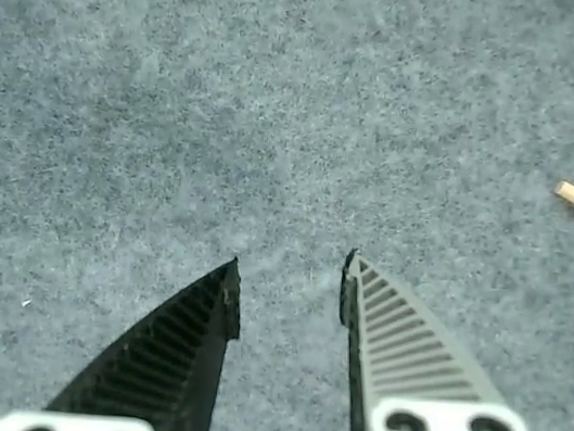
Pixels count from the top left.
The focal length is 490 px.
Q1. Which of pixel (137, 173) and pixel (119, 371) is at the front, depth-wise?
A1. pixel (119, 371)

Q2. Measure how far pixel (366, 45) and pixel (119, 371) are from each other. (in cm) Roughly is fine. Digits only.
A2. 12

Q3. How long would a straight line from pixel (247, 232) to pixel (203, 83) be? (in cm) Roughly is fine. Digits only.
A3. 5

